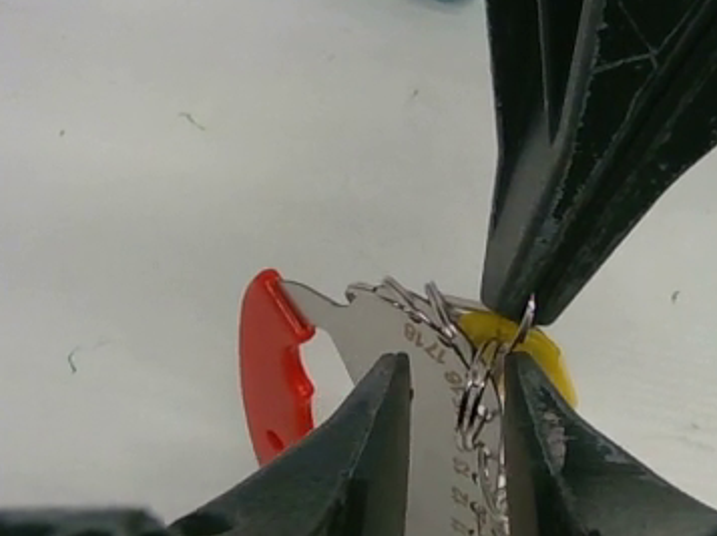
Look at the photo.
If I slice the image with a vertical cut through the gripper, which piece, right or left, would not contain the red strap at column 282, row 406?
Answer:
right
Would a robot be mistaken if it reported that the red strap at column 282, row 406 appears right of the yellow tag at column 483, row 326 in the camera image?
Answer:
yes
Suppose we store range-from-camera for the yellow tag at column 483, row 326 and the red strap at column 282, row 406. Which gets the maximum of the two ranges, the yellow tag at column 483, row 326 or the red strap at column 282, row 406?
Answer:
the red strap
